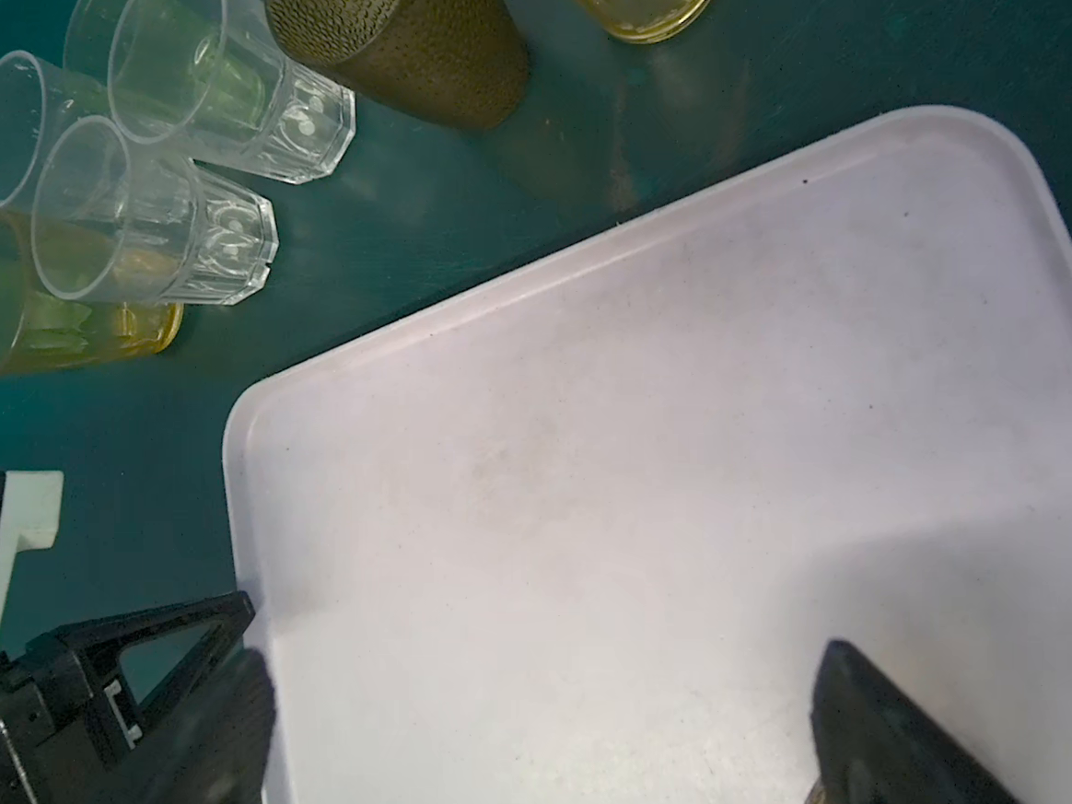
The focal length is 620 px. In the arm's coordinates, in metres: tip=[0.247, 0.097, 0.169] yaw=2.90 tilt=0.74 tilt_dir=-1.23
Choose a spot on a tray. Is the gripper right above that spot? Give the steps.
Tray: at (781, 424)
Going straight down, the gripper lands at: (716, 541)
Error right in the picture ≈ 0.025 m
Error up in the picture ≈ 0.042 m
Picture right, in the arm's axes = (cos(yaw), sin(yaw)) = (cos(2.90), sin(2.90)) = (-0.971, 0.239)
Picture up, in the arm's axes = (-sin(yaw), cos(yaw)) = (-0.239, -0.971)
Move = error right × picture right + error up × picture up = 0.025 × (-0.971, 0.239) + 0.042 × (-0.239, -0.971) = (-0.034, -0.035) m
Target = tip + move = (0.247, 0.097) + (-0.034, -0.035) = (0.213, 0.062) m
Length of the move = √((-0.034)² + (-0.035)²) = 0.049 m
Lined up (within 0.02 m)? 0.049 ≥ 0.02, so no
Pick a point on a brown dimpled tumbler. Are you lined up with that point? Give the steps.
Brown dimpled tumbler: at (389, 13)
Going straight down, the gripper lands at: (716, 541)
Error right in the picture ≈ -0.087 m
Error up in the picture ≈ 0.171 m
Picture right, in the arm's axes = (cos(yaw), sin(yaw)) = (cos(2.90), sin(2.90)) = (-0.971, 0.239)
Picture up, in the arm's axes = (-sin(yaw), cos(yaw)) = (-0.239, -0.971)
Move = error right × picture right + error up × picture up = -0.087 × (-0.971, 0.239) + 0.171 × (-0.239, -0.971) = (0.044, -0.187) m
Target = tip + move = (0.247, 0.097) + (0.044, -0.187) = (0.291, -0.090) m
Length of the move = √(0.044² + (-0.187)²) = 0.192 m
Lined up (within 0.02 m)? 0.192 ≥ 0.02, so no
